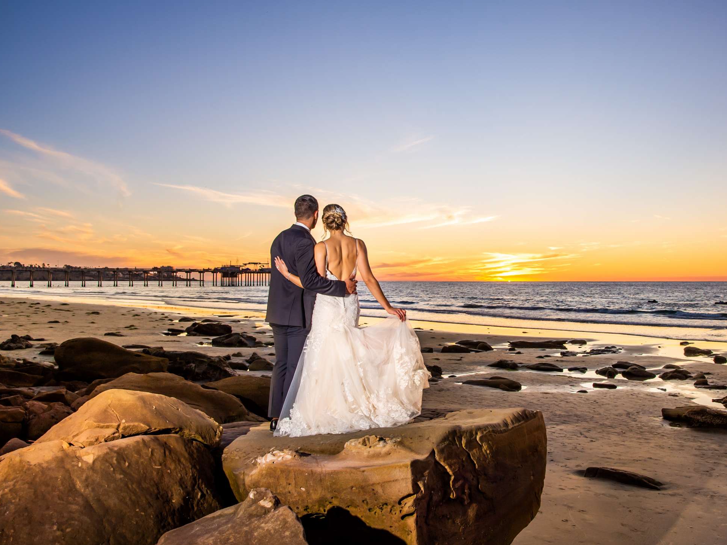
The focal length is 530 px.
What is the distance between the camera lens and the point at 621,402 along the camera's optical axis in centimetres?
974

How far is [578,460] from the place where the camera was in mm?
6435

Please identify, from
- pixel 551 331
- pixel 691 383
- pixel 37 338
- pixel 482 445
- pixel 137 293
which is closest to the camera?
pixel 482 445

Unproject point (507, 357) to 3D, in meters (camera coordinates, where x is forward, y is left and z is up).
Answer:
(16.32, -4.55, -2.69)

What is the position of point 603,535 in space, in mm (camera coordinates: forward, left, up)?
(4456, -2109, -2315)

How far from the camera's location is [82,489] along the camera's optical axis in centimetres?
378

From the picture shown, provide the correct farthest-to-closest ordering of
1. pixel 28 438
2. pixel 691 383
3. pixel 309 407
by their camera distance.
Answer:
pixel 691 383 → pixel 28 438 → pixel 309 407

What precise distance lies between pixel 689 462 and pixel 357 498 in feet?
16.5

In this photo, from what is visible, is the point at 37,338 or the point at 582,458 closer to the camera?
the point at 582,458

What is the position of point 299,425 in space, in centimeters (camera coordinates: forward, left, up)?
(496, 59, -145)

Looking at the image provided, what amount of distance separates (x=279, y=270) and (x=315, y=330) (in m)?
0.89

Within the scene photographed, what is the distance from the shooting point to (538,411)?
15.7 ft

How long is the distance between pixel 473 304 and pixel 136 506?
171 feet

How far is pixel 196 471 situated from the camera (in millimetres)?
4289

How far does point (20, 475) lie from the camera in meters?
3.76

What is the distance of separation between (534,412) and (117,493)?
3490mm

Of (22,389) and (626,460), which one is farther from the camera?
(22,389)

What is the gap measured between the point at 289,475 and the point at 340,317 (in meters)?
1.96

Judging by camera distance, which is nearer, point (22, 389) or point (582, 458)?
point (582, 458)

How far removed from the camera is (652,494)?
5339 mm

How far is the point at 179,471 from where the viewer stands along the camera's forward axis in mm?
4186

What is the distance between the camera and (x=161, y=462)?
415 cm

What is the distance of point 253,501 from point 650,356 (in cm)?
1634
